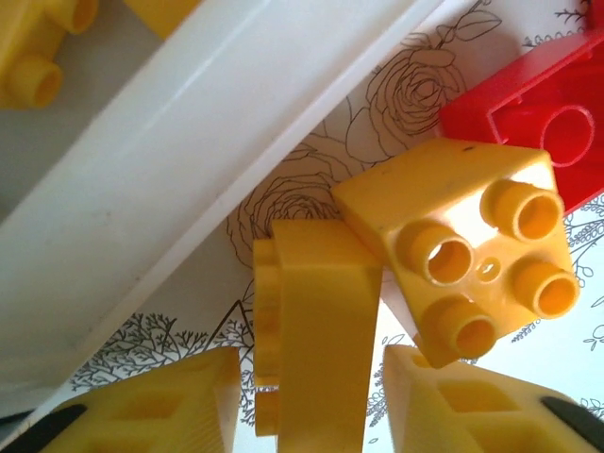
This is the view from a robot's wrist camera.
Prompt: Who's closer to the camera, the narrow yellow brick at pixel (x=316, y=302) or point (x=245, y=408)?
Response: The narrow yellow brick at pixel (x=316, y=302) is in front.

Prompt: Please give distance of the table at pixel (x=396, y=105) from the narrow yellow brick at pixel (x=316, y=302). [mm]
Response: Straight line: 55 mm.

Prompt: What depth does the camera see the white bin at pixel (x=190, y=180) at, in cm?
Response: I'd say 5.3 cm.

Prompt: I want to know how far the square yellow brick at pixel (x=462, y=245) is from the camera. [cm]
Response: Roughly 5.9 cm from the viewpoint.

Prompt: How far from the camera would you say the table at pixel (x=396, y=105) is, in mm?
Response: The camera is 92 mm from the table at pixel (x=396, y=105).

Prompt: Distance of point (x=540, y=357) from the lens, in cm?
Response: Depth: 12.5 cm.

